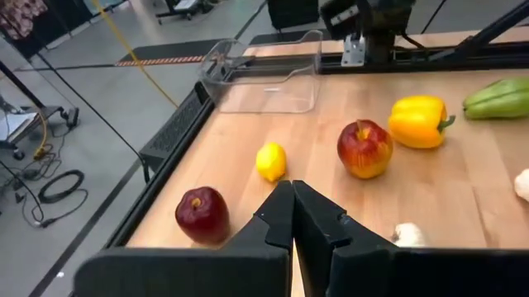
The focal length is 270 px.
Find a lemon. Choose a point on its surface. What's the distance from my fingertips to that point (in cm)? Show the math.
Where the fingertips would meet: pixel (291, 198), depth ~ 11.0 cm
Lemon: pixel (270, 160), depth ~ 42.8 cm
Forward = object depth - fingertip depth = 42.8 - 11.0 = 31.8 cm
Right of the fingertips ~ -0.3 cm
Down from the fingertips ~ -0.5 cm
Straight-line distance = sqrt(forward**2 + right**2 + down**2) = sqrt(31.8**2 + (-0.3)**2 + (-0.5)**2) = 31.8 cm
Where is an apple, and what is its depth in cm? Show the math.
Location: (364, 140)
Edge pixels: (341, 133), (387, 165)
Size in pixels = sqrt((387 - 341)**2 + (165 - 133)**2) = 56 px
True size ~ 7.8 cm
Depth = focal length * true size / size in pixels = 270 * 7.8 / 56 = 37.6 cm
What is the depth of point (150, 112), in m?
2.391
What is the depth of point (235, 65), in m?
0.713
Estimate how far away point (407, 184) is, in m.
0.393
